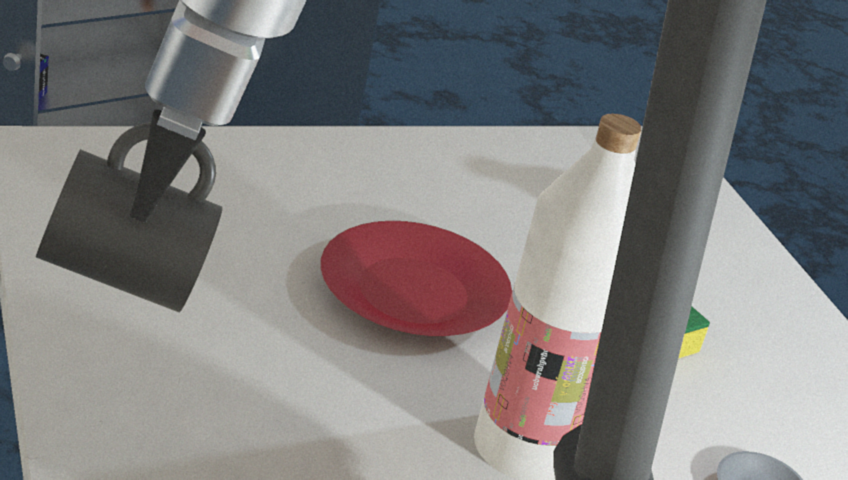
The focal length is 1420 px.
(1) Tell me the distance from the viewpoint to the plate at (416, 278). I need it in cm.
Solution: 135.1
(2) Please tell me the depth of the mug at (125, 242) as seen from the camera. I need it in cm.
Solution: 81.3
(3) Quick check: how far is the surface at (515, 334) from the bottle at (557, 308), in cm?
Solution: 5.2
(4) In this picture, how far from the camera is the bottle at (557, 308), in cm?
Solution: 105.6
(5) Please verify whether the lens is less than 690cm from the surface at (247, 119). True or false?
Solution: True
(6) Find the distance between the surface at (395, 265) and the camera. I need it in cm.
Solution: 136.2
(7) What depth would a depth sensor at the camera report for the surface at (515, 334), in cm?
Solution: 109.3
